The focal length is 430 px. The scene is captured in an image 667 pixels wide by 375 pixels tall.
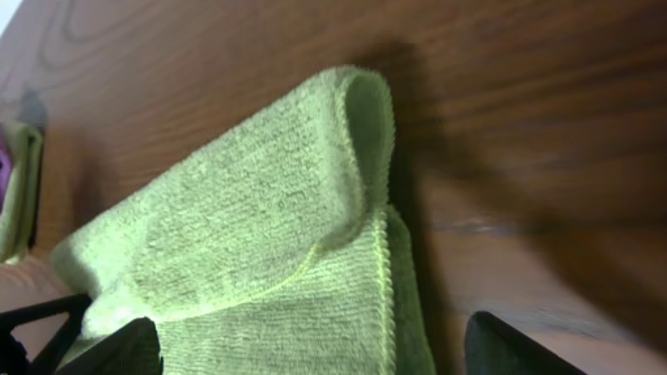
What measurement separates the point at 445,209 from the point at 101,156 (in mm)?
277

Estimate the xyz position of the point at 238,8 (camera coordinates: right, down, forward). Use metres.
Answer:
(-0.046, -0.086, 0.201)

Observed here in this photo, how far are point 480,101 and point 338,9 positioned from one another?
0.226 ft

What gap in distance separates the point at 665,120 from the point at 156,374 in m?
0.13

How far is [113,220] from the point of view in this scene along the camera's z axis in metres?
0.25

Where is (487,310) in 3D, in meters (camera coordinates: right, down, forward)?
(0.043, 0.035, 0.122)

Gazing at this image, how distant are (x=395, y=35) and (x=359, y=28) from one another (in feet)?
0.06

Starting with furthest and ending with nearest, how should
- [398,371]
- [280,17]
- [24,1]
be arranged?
[24,1]
[280,17]
[398,371]

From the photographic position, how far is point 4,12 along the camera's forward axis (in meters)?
0.61

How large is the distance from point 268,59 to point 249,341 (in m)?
0.12

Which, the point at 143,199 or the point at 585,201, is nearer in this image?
the point at 585,201

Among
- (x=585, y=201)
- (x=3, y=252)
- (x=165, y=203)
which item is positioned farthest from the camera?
(x=3, y=252)

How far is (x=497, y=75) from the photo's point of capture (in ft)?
0.40

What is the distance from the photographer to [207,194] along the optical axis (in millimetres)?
182

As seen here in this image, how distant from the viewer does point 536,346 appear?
0.08 meters

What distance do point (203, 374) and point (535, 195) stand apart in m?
0.16

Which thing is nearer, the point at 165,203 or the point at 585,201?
the point at 585,201

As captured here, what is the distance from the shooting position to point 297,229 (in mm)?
148

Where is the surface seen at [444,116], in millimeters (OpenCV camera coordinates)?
(33, -21, 132)

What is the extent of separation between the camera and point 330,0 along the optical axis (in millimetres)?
163

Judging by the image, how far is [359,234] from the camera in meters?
0.14

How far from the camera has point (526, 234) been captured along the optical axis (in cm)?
11.6

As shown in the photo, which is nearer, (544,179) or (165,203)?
(544,179)
